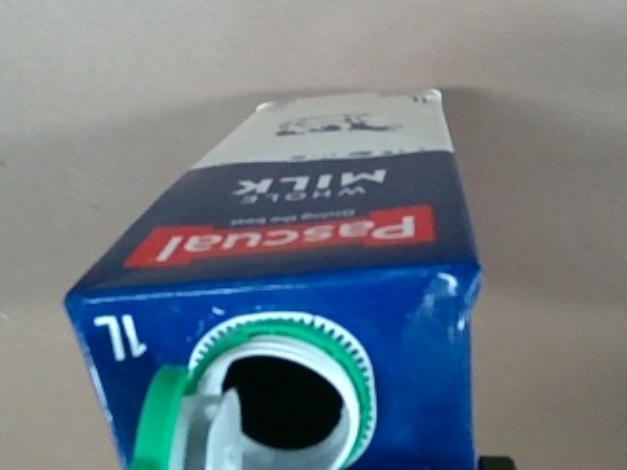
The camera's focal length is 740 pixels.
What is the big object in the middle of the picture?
It is a carton of Pascual whole milk.

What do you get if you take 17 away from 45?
28

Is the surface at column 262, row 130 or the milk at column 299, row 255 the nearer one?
the milk at column 299, row 255

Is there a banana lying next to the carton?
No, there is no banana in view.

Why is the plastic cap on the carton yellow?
The cap is actually green.

